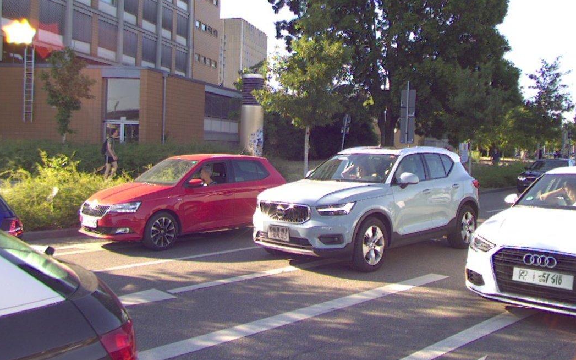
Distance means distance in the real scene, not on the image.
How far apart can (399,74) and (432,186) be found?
2514 cm

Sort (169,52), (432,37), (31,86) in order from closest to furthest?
1. (31,86)
2. (432,37)
3. (169,52)

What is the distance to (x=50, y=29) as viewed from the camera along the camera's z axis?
36877 millimetres

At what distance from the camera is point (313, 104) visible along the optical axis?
1600 cm

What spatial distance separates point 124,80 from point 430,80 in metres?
20.1

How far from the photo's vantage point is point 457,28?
32622 millimetres

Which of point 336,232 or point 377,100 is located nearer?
point 336,232

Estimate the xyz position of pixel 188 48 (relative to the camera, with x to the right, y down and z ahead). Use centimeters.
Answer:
(-1062, -1363, 5752)

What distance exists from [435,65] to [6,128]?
77.6ft

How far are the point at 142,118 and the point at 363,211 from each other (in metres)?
21.6

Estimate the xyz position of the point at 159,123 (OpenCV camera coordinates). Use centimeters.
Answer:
(-669, -285, 2786)

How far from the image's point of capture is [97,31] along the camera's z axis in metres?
41.9

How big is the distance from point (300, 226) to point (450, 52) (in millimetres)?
27822

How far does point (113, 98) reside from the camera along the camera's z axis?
28263 mm

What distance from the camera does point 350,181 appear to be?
757cm

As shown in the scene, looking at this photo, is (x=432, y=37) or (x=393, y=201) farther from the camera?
(x=432, y=37)

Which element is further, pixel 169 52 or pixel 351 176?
pixel 169 52

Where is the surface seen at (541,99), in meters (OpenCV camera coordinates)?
(14.84, -4.60, 32.93)

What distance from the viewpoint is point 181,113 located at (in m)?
30.1

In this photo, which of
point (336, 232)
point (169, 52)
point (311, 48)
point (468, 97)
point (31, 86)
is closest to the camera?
point (336, 232)

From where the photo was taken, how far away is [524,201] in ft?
21.3

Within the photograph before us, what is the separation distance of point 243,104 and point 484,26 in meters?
17.4

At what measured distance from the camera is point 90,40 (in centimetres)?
4117
